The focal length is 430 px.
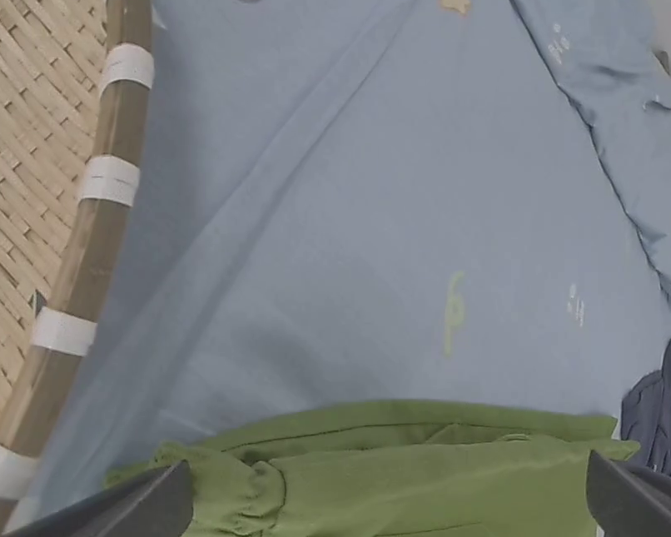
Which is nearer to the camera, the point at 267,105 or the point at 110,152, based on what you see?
the point at 110,152

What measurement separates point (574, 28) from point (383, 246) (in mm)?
374

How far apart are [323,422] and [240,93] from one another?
15.1 centimetres

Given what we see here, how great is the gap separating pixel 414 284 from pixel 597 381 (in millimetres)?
324

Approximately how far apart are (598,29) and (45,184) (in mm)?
542

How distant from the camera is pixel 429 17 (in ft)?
0.892

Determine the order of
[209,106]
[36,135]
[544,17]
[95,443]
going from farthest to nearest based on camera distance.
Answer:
1. [544,17]
2. [209,106]
3. [95,443]
4. [36,135]

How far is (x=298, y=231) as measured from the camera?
197 mm

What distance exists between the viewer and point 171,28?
0.162 metres

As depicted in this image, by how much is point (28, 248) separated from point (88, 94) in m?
0.046

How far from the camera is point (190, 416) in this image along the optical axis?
159 mm

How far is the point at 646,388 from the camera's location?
1.747 ft

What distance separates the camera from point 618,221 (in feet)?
1.673

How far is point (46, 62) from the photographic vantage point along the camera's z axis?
11.2cm

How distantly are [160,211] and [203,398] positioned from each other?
73mm

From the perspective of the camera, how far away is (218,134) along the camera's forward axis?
0.174 meters

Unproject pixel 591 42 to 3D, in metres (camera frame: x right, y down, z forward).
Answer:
(0.283, -0.256, 0.396)

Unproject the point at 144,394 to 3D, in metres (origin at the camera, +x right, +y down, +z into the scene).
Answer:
(-0.069, 0.045, 0.149)

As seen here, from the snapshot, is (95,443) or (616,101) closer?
(95,443)

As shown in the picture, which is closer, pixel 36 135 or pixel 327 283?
pixel 36 135

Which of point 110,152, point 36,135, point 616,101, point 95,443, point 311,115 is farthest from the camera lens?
point 616,101

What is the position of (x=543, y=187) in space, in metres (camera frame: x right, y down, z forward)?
(0.188, -0.074, 0.360)

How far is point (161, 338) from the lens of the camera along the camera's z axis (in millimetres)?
153
